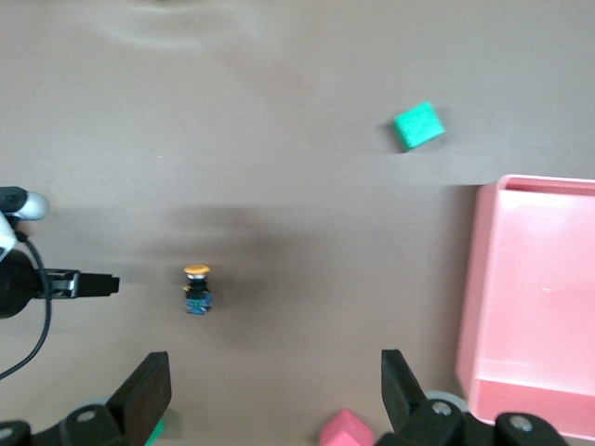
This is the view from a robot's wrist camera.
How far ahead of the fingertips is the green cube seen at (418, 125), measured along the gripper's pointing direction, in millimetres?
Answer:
350 millimetres.
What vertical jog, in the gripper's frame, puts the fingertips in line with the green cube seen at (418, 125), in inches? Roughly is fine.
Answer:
6 inches up.
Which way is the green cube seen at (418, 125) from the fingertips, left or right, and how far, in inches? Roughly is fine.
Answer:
7 inches to the right.
